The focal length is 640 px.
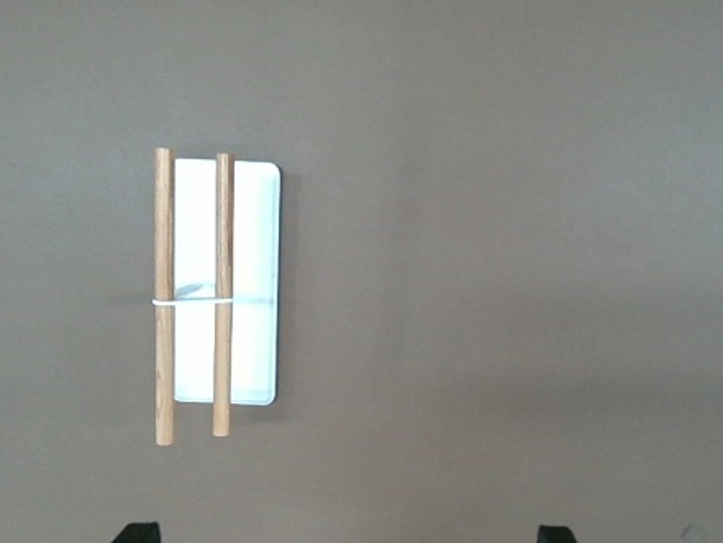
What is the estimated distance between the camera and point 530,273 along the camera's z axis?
0.638 metres

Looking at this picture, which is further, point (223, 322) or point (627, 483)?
point (627, 483)

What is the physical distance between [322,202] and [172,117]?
0.542ft

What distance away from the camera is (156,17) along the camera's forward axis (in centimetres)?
63.2

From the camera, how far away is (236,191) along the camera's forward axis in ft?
2.068

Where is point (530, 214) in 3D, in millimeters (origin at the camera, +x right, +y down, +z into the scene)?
(169, -57, 634)

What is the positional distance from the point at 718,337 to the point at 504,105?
325 millimetres

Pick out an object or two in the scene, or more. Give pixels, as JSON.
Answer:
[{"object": "thin white band", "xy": [184, 301]}]

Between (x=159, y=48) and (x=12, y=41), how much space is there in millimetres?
140

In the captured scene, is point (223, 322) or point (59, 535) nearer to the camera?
point (223, 322)

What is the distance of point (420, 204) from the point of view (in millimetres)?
636

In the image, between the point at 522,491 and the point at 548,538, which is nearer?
the point at 548,538

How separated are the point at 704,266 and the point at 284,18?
483 mm

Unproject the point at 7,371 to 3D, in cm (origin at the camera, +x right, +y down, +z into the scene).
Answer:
(-36.3, 10.3, 65.7)

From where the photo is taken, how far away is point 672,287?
0.635 metres

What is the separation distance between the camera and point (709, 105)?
623mm

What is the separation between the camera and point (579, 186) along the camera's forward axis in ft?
2.072

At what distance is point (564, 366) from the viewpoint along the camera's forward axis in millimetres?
643
